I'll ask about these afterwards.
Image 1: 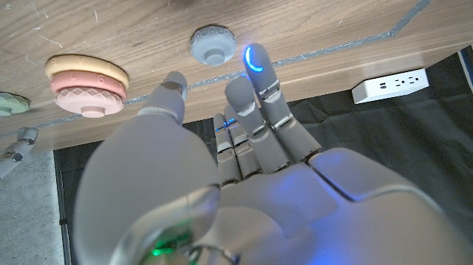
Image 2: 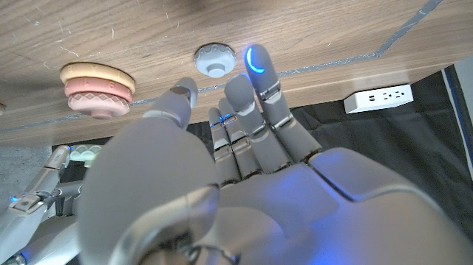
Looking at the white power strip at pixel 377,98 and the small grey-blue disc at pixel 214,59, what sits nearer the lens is the small grey-blue disc.
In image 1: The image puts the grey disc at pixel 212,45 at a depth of 20 centimeters.
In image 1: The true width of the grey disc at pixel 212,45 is 6 centimeters.
